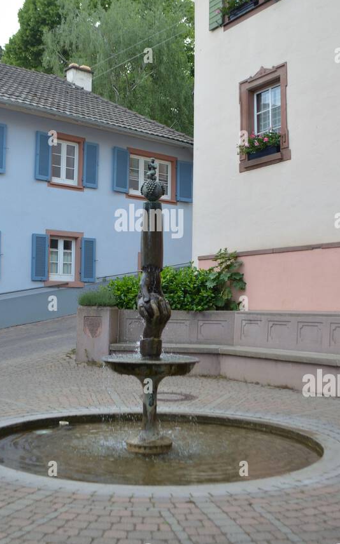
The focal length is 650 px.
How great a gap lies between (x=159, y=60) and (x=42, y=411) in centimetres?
2577

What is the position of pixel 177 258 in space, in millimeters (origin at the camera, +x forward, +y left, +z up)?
(24691, -297, 499)

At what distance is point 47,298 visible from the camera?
20751 millimetres

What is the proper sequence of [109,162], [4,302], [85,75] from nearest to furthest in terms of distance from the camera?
[4,302]
[109,162]
[85,75]

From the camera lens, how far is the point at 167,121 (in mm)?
32162

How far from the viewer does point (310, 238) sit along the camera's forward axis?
13176 millimetres

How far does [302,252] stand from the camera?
1328 cm

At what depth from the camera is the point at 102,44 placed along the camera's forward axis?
30.9 meters

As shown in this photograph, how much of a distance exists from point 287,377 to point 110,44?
24.1 meters

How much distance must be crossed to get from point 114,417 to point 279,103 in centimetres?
878

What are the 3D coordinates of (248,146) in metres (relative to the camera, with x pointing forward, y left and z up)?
(14.50, -1.74, 2.79)

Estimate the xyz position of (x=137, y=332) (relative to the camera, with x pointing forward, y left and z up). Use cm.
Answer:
(1388, 70, -128)

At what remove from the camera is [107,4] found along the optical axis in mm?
35973

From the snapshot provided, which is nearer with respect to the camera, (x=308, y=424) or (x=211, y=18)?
(x=308, y=424)

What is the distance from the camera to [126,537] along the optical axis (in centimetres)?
407

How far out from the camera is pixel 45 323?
65.8ft

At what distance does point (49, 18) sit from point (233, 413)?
31.5 metres

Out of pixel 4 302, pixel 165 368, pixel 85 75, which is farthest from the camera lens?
pixel 85 75

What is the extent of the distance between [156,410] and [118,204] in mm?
16728

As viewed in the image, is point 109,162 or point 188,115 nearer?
point 109,162

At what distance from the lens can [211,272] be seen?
14.5 metres

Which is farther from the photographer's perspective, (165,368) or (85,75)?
(85,75)

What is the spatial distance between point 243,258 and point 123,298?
2.82 meters
